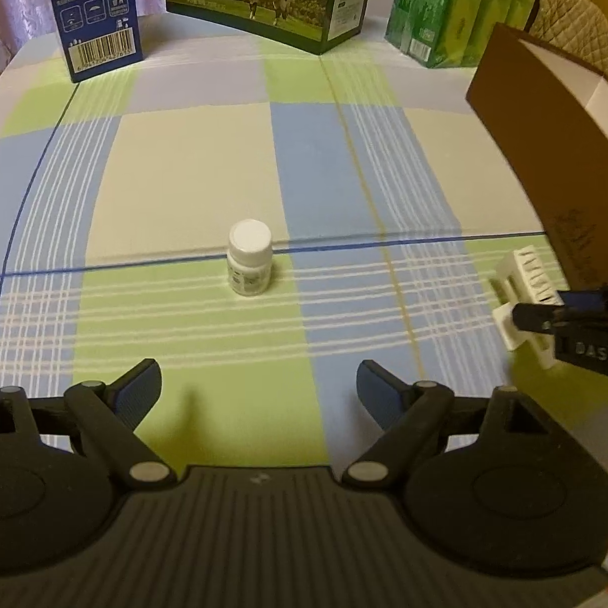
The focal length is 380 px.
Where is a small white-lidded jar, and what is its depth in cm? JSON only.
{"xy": [250, 236], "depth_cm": 21.1}
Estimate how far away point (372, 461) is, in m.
0.063
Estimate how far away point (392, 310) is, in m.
0.240
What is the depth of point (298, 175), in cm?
29.6
